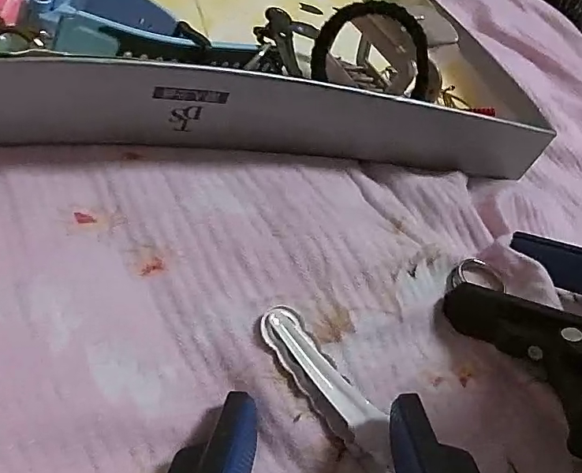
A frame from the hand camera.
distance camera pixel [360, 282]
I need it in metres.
I'd estimate 0.144m.
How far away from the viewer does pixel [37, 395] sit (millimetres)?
90mm, roughly.
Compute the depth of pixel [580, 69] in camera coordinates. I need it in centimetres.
About 42.6cm from the camera.
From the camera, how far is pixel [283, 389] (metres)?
0.116m or so.
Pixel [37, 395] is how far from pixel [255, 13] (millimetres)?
The distance is about 224mm.
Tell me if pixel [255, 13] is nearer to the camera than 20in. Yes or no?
yes
